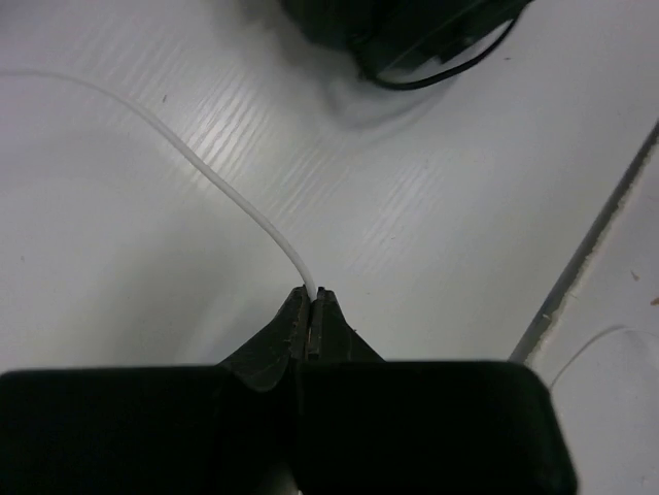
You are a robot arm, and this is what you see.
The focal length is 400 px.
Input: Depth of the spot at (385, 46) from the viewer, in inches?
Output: 6.8 inches
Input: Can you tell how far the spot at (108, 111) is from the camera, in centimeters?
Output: 18.3 centimeters
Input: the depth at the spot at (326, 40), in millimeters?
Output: 177 millimeters
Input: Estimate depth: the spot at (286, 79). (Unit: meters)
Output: 0.205 meters
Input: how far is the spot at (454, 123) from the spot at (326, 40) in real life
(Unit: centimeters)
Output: 9.7 centimeters
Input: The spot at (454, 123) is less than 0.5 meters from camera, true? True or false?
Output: true
